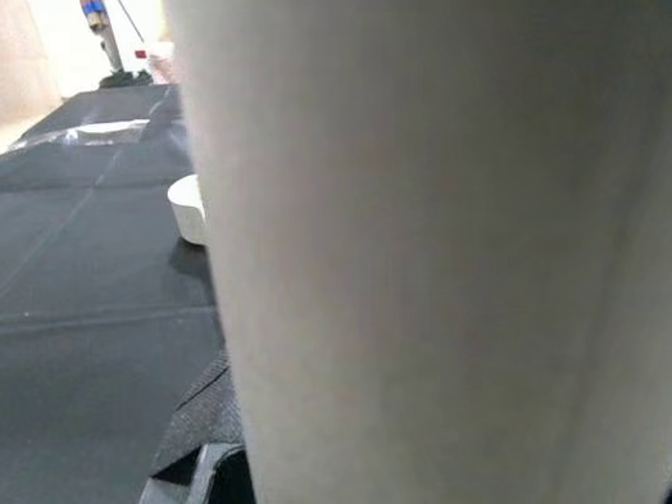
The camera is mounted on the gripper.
What's the camera depth reading for point (373, 31), in millimeters? Just the number.
Answer:
39
In this picture, how far from the camera is point (646, 100), in millimeters? Just the number.
Answer:
38
Give me the range from the camera to point (90, 481). Give it in millimeters. Just the number.
Answer:
247
Measure the straight-line distance from point (90, 481) to point (76, 378). Give it in millimeters. Just the number.
Answer:
75
From where this photo was taken, how far away is point (51, 418), in millimeters? Just the number.
Answer:
281
Depth reading at point (62, 203), in millimeters? Just the number.
Answer:
504
Which of point (12, 303) and point (76, 378) is the camera farther from?
Answer:
point (12, 303)
What is the Euclidean distance between point (51, 418) and point (12, 303), in millimeters? Just the number.
Answer:
130
